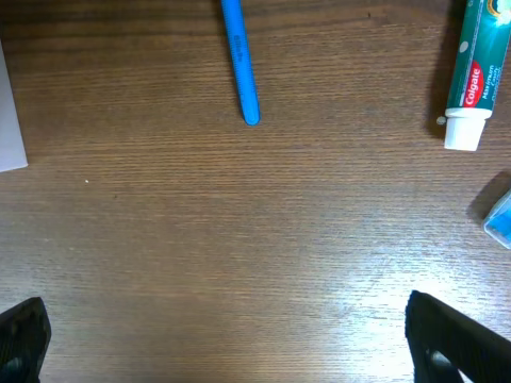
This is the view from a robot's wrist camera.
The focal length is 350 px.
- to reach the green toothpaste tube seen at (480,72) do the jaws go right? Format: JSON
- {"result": true}
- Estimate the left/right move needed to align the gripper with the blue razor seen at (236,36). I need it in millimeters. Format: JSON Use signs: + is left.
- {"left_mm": -12}
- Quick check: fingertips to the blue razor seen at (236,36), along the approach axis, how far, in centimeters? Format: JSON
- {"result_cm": 15.0}
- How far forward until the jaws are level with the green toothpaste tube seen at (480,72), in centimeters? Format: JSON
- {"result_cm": 12.6}
